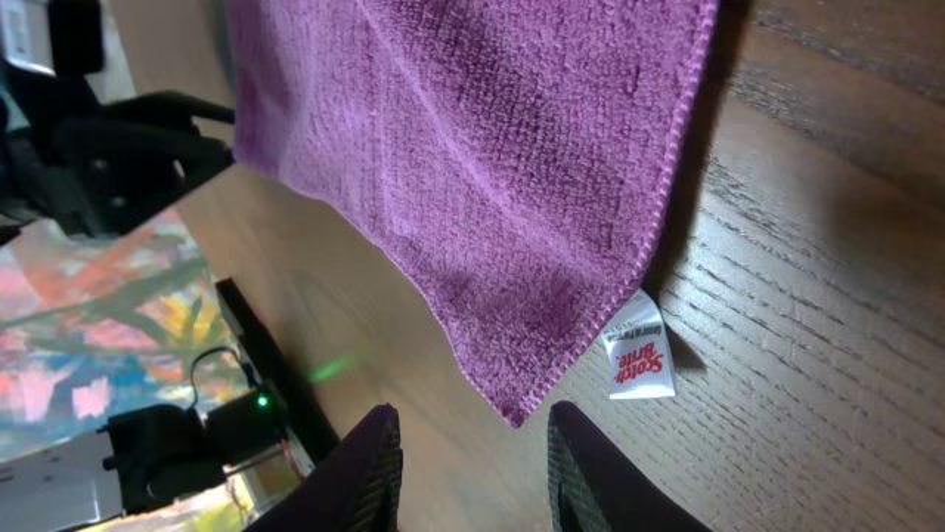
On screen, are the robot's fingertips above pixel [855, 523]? yes
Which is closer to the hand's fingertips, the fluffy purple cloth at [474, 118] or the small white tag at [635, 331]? small white tag
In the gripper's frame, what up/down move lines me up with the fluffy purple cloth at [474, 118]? up by 5.1 cm
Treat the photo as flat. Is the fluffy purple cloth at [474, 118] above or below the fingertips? above
